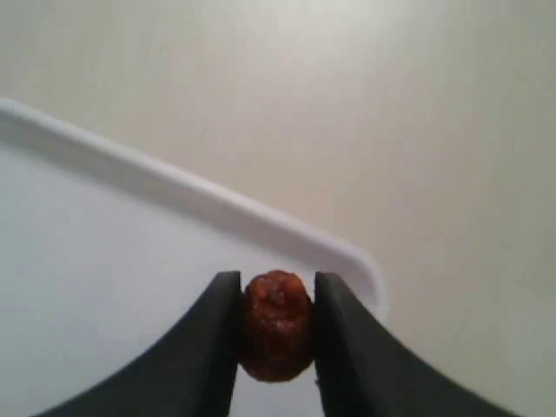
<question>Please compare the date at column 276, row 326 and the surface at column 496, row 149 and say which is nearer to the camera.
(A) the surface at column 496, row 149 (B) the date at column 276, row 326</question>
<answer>(B)</answer>
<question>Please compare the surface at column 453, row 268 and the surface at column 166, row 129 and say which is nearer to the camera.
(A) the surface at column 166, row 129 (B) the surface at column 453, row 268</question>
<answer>(A)</answer>
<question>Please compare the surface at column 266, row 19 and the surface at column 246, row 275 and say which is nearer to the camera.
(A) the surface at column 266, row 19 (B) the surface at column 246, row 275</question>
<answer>(B)</answer>
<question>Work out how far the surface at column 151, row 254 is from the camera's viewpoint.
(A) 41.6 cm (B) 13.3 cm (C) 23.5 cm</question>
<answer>(C)</answer>
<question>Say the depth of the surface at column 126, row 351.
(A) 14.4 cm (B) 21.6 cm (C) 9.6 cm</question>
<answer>(B)</answer>
